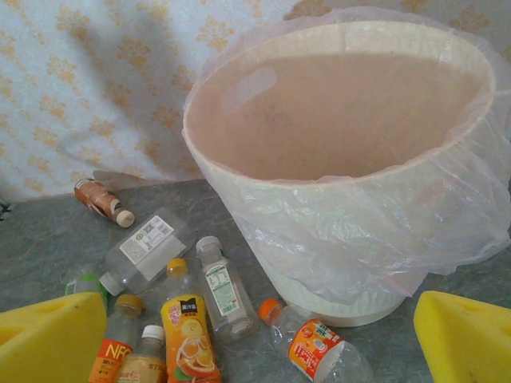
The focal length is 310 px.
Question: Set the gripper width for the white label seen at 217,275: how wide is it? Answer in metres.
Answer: 0.029

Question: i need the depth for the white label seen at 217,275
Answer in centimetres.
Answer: 44.5

